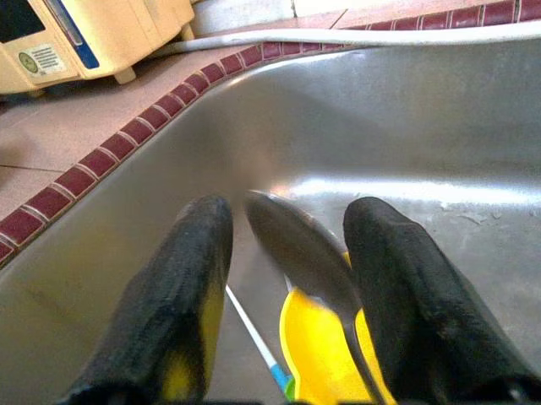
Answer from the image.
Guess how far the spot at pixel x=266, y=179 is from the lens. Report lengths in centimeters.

approx. 32.8 cm

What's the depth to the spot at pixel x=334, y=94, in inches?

approx. 11.1 in

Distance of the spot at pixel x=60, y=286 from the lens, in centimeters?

approx. 19.2 cm

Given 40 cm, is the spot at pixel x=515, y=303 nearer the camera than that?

yes

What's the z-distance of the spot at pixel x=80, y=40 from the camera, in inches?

approx. 10.5 in

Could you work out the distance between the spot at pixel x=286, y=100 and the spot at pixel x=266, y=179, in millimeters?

approx. 77 mm

